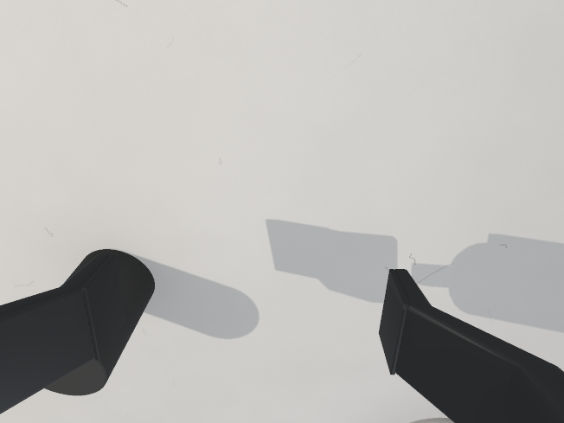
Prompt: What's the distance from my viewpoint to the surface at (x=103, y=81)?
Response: Roughly 128 mm

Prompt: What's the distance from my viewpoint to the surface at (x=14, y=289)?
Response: Roughly 186 mm

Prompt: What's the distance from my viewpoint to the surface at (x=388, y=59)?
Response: Roughly 115 mm

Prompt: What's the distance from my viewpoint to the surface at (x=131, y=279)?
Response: Roughly 159 mm

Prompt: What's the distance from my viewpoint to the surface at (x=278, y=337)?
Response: Roughly 187 mm

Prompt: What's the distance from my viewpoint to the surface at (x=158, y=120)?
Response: Roughly 133 mm

